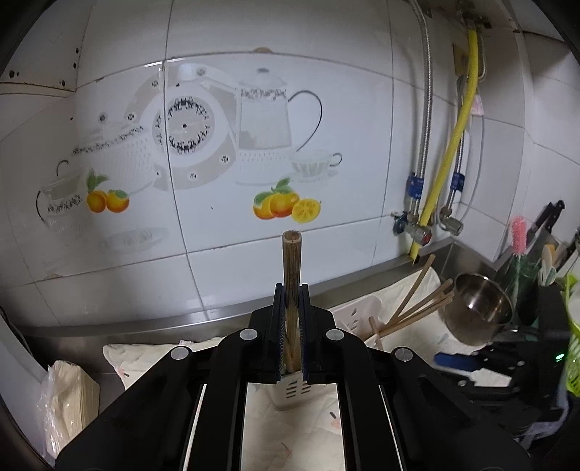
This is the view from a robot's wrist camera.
The distance from the camera to the spot at x=351, y=129 is 0.289 m.
The camera depth at the spot at x=316, y=187 is 0.311 m.
The distance from the camera to the spot at x=438, y=162 is 0.387 m.
